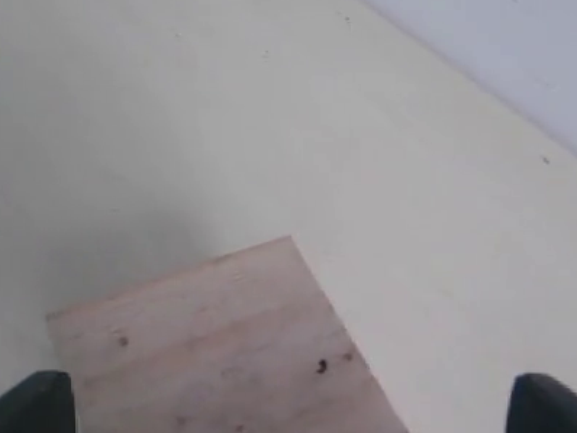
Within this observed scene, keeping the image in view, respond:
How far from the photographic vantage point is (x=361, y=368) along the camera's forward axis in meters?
0.156

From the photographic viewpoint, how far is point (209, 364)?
15.4 cm

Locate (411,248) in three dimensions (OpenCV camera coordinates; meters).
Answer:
(0.044, 0.011, 0.256)

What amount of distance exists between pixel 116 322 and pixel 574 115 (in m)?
0.208

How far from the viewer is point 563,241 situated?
0.264m

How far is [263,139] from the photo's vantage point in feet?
0.933

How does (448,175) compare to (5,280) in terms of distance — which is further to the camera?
(448,175)

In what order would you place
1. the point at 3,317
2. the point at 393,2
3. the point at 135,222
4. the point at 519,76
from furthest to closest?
1. the point at 393,2
2. the point at 519,76
3. the point at 135,222
4. the point at 3,317

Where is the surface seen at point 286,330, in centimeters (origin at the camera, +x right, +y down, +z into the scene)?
(0.0, 2.6, 16.0)

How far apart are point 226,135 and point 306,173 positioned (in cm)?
3.6

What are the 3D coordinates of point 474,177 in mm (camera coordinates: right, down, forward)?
(73, -15, 281)

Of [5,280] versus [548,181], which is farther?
[548,181]

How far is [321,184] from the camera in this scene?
272 millimetres

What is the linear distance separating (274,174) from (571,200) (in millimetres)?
115

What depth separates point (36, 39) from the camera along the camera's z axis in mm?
312

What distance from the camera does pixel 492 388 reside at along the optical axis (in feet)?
0.734

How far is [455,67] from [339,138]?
74mm

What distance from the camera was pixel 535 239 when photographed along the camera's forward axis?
263 millimetres

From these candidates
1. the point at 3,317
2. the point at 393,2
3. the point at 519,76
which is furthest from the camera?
the point at 393,2

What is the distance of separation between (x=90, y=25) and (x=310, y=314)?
0.213 meters

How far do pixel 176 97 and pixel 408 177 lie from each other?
3.95 inches

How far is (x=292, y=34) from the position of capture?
1.078ft

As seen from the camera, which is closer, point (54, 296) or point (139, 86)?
point (54, 296)
